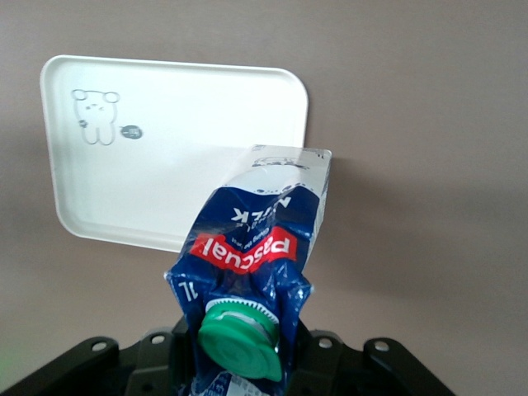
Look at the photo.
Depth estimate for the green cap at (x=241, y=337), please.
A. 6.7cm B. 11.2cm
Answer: B
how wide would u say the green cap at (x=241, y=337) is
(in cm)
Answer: 3.1cm.
